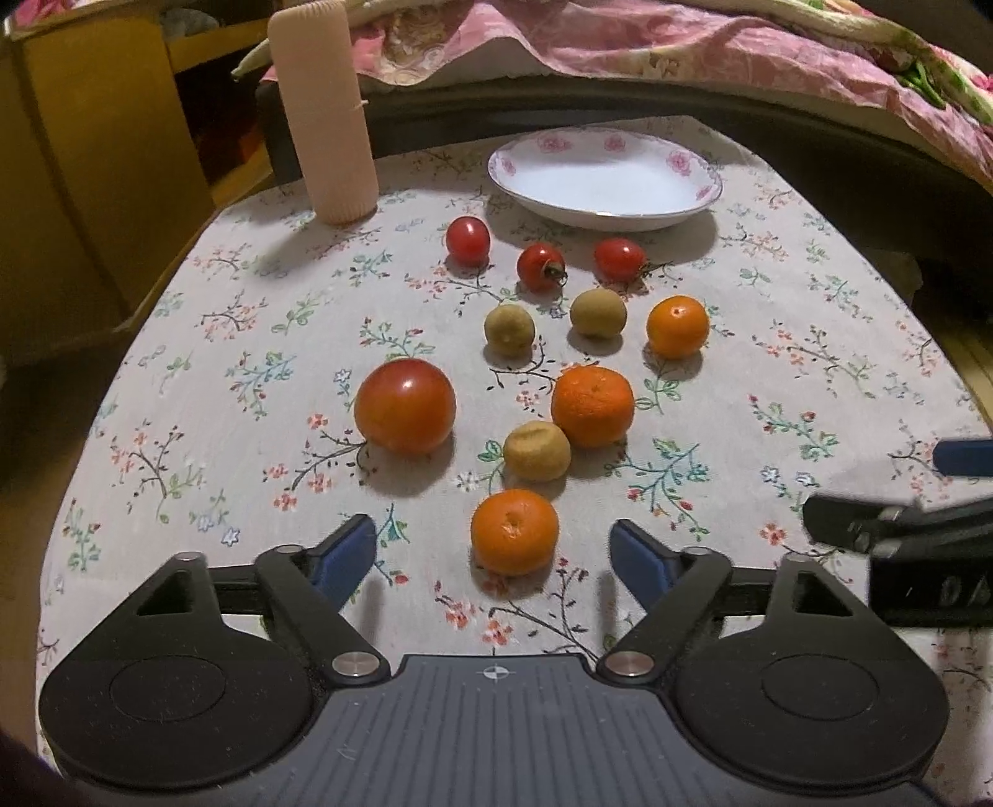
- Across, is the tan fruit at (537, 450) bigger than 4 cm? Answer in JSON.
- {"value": false}
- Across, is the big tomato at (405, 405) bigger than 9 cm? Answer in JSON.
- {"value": false}
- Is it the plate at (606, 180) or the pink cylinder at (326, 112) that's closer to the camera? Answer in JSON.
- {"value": "pink cylinder"}
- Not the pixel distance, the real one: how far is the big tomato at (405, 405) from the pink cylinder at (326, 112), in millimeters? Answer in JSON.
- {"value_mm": 244}
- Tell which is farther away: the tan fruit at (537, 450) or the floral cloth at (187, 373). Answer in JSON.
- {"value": "floral cloth"}
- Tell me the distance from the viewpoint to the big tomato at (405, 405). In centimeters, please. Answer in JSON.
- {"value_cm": 17.8}
